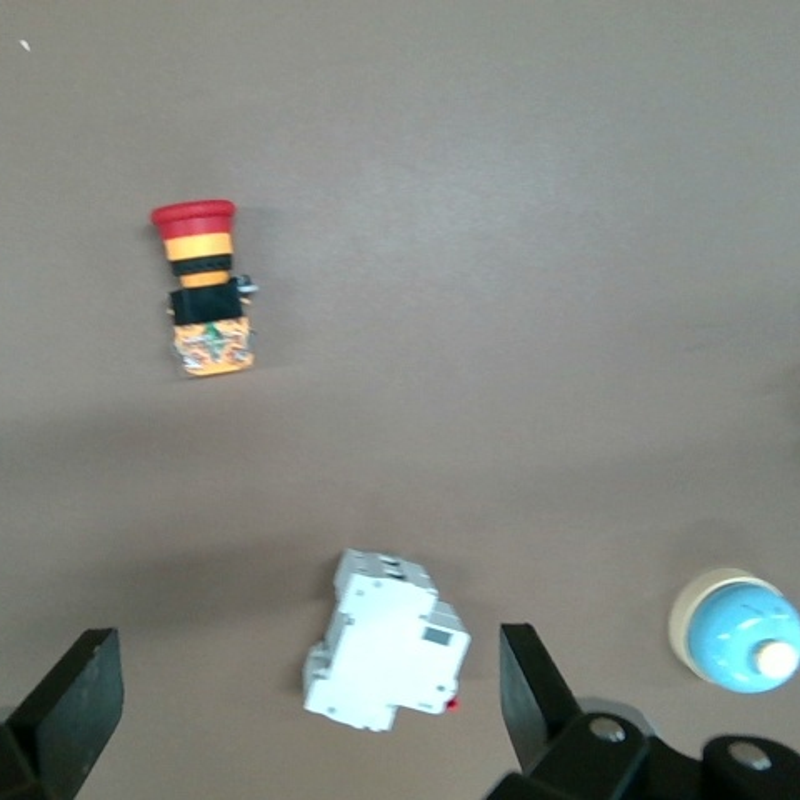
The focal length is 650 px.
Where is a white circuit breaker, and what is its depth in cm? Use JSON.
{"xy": [382, 644], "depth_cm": 31.0}
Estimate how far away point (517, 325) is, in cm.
33.3
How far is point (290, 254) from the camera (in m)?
0.317
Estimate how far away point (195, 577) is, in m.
0.332
